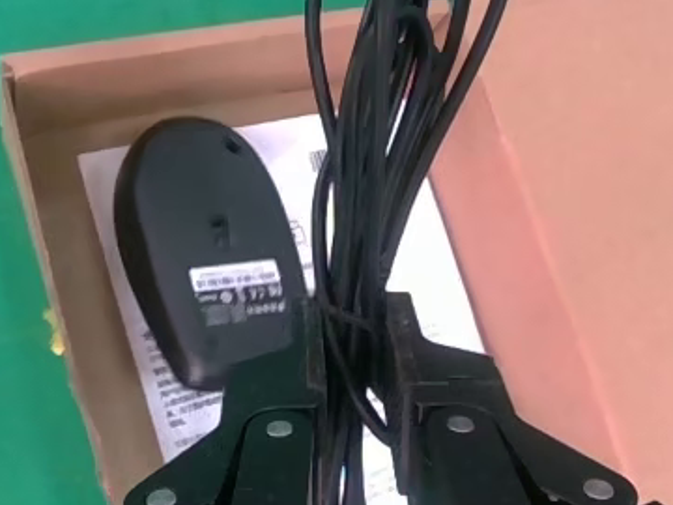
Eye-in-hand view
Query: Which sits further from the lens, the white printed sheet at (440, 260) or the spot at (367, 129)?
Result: The white printed sheet at (440, 260).
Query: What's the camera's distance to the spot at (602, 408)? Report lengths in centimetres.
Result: 30.4 cm.
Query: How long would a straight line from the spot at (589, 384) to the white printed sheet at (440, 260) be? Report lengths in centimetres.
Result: 8.0 cm.
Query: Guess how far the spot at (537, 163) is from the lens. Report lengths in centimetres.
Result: 31.9 cm.
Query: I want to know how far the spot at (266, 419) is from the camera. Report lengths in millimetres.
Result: 114 mm.
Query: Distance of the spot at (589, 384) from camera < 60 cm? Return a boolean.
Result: True
